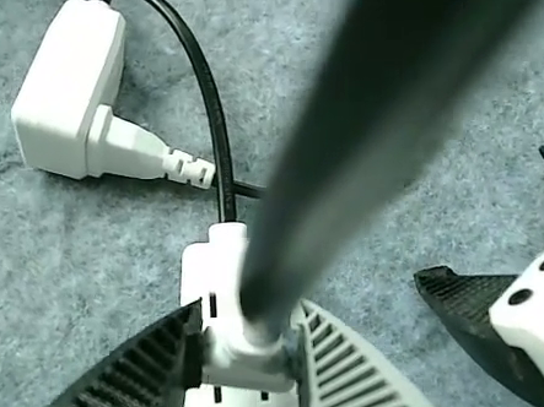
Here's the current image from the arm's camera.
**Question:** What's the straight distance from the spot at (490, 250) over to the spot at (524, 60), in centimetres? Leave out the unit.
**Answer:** 8.1

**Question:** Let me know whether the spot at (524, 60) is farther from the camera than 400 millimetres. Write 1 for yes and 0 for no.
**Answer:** 0

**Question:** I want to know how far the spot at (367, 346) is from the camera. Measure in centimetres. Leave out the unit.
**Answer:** 11.0

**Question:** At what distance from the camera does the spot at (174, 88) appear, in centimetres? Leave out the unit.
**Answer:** 19.4

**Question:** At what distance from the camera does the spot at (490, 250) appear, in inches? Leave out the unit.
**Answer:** 7.3

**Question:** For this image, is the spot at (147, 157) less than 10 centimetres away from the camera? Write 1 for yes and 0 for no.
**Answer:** 0

